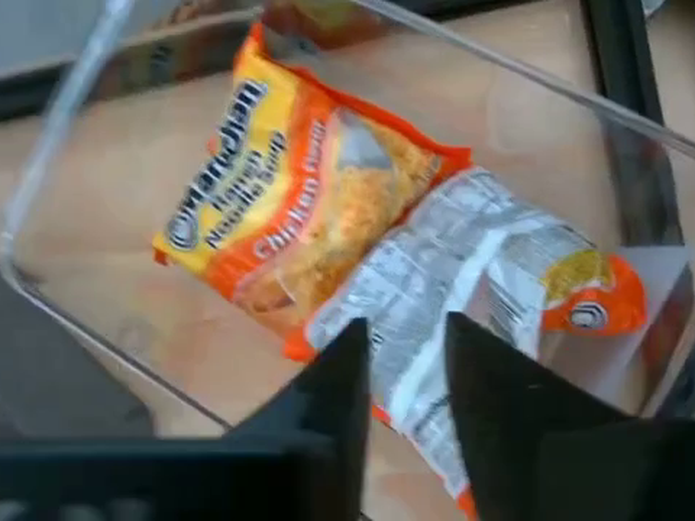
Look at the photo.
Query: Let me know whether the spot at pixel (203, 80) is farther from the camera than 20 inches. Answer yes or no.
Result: No.
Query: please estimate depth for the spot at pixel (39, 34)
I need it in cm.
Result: About 31.1 centimeters.
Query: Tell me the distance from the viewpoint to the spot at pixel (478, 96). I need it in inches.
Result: About 9.8 inches.
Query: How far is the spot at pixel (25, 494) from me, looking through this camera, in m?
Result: About 0.036 meters.
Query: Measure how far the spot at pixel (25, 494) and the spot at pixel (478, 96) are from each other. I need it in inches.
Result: About 10.1 inches.
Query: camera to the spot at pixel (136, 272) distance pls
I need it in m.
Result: About 0.288 meters.
